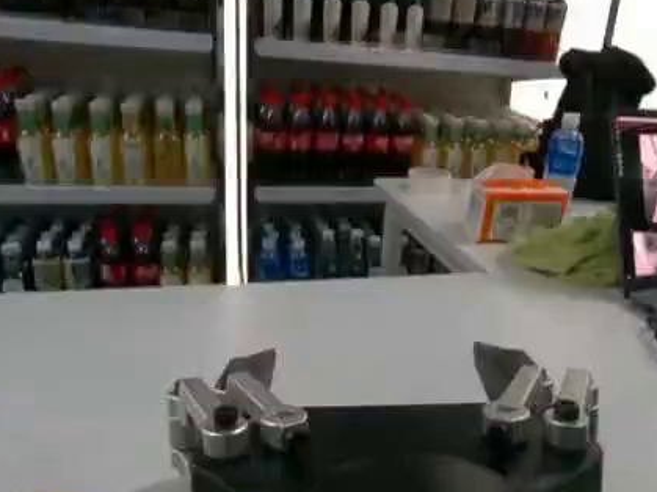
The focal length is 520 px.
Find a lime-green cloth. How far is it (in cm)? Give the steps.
Position in the image: (571, 253)
Edge pixels: (563, 223), (568, 281)
Apparent span = sqrt((568 - 563)^2 + (281 - 223)^2) = 58 px
Actual span: about 8.2 cm
Distance = focal length * actual span / apparent span = 520 * 8.2 / 58 = 73.5 cm
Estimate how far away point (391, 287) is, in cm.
64.4
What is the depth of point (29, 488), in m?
0.317
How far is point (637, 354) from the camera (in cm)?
53.5
